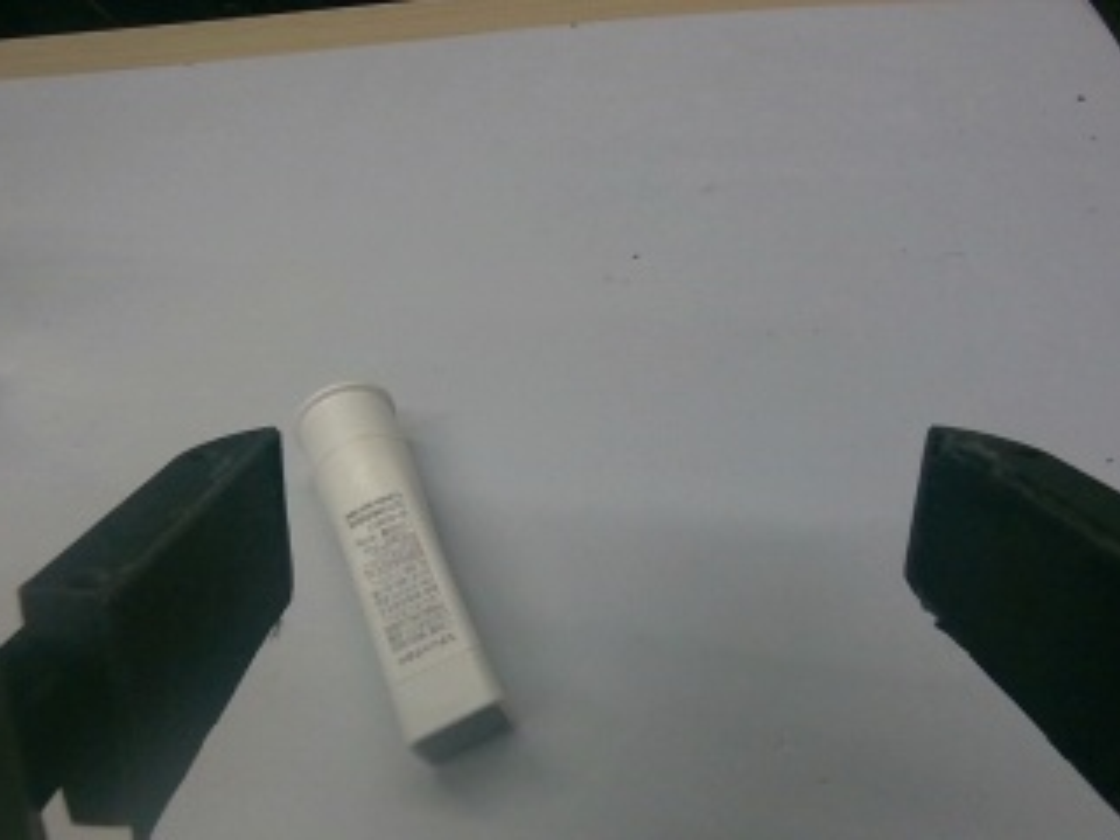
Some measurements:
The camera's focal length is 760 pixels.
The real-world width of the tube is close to 1.9 centimetres.
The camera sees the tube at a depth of 15.8 centimetres.
